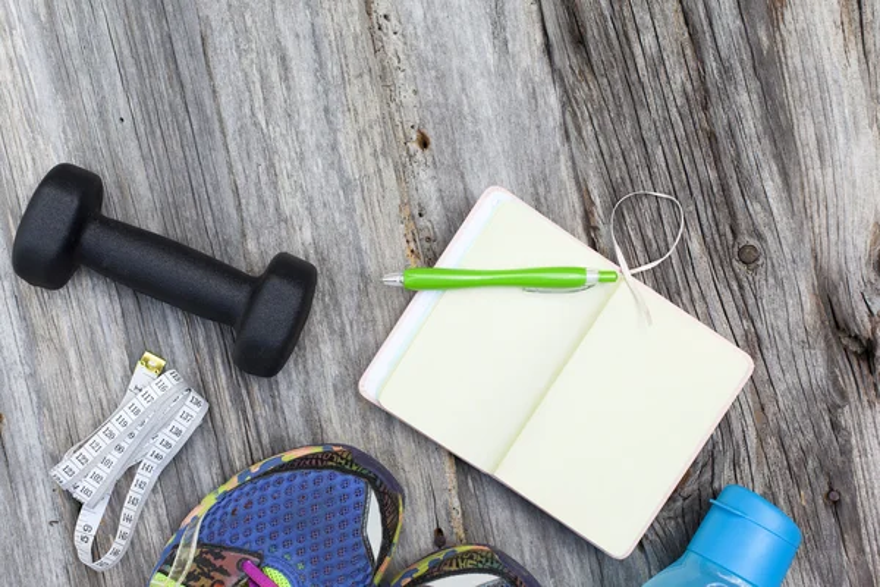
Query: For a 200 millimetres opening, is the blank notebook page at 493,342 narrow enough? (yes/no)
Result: Yes.
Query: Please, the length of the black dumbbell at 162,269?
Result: 167 millimetres.
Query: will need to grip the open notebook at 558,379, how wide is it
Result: 190 millimetres.
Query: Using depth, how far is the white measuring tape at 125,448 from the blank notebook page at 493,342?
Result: 231 millimetres.
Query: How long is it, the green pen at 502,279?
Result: 138 millimetres.
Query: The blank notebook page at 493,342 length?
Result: 145 millimetres.
